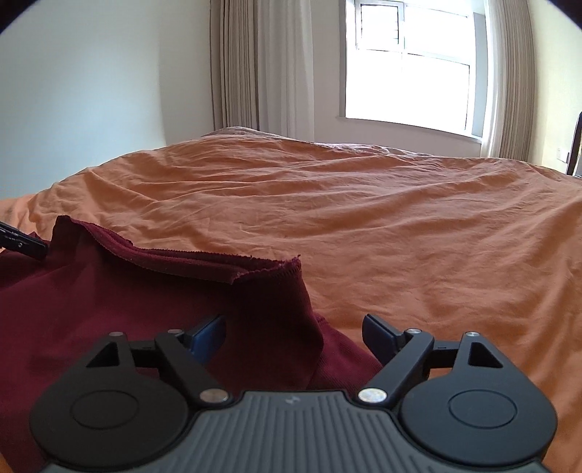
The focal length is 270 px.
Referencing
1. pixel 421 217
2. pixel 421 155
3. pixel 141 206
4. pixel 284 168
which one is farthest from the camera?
pixel 421 155

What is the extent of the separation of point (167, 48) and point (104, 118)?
3.070 feet

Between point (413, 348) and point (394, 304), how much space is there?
140 millimetres

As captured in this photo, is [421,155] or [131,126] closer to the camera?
[421,155]

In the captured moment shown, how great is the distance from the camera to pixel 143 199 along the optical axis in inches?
17.18

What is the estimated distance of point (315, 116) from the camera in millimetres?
2431

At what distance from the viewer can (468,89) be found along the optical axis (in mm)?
2116

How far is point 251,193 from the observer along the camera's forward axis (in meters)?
0.40

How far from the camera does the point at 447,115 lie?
233.3 centimetres

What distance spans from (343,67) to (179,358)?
2.75m

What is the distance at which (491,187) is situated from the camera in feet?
1.39

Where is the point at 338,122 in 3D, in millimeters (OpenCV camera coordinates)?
(437, -1274, 2395)

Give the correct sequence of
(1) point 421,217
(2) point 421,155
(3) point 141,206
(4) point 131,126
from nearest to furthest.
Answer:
(1) point 421,217 → (3) point 141,206 → (2) point 421,155 → (4) point 131,126

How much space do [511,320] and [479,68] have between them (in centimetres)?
317.1

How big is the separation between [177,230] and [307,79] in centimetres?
247.6

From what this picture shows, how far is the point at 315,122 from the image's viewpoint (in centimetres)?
246.4

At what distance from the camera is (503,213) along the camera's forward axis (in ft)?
1.09

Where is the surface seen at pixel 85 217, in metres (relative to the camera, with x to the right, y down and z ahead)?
(-0.381, -0.065, 0.384)

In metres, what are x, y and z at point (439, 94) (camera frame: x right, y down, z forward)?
(1.592, -1.739, 2.261)

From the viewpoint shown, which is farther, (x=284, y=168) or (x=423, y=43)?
(x=423, y=43)

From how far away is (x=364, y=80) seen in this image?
2.43 m

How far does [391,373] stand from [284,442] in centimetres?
3.8
